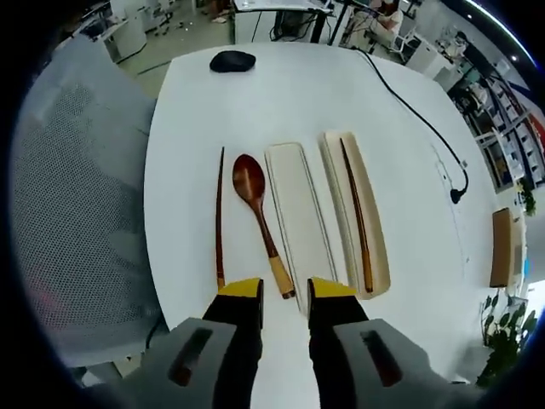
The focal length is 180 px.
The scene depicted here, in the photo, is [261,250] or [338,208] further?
[338,208]

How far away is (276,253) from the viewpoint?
0.680 ft

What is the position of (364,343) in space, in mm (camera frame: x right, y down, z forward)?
(29, 50, 42)

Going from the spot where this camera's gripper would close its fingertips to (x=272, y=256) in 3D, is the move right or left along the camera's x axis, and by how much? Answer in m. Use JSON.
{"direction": "left", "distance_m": 0.022}

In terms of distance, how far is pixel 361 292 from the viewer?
0.200 meters

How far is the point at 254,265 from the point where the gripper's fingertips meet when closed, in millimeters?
92

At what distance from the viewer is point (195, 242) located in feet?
0.667

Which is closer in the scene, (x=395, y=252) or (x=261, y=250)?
(x=261, y=250)

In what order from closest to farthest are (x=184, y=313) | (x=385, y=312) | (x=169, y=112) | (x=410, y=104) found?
1. (x=184, y=313)
2. (x=385, y=312)
3. (x=169, y=112)
4. (x=410, y=104)

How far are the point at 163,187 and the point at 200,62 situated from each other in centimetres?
33.0

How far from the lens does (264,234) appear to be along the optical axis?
8.37 inches

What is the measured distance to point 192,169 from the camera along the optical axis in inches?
9.08

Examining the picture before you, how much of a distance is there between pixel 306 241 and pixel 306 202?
51mm

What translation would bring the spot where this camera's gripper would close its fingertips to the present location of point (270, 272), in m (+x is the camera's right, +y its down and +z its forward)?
(-0.025, 0.033, 0.077)

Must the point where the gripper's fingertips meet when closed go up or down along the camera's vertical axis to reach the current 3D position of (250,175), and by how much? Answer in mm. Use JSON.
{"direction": "up", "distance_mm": 85}

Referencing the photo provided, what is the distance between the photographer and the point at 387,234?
0.784 ft

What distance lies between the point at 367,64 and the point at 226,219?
0.592 meters

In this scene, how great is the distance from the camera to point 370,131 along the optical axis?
296mm

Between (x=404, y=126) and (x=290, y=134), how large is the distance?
0.284 metres

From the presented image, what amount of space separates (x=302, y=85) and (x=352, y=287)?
1.199ft

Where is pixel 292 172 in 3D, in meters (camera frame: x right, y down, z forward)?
(0.015, -0.037, 0.245)

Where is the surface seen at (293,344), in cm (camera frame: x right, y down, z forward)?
(1.6, 18.9, 17.8)

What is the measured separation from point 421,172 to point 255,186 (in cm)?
33.5

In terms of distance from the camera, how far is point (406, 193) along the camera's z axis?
26.6 cm

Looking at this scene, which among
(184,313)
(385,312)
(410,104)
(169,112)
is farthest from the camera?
(410,104)

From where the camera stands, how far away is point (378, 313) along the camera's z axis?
200mm

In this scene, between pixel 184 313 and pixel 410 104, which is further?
pixel 410 104
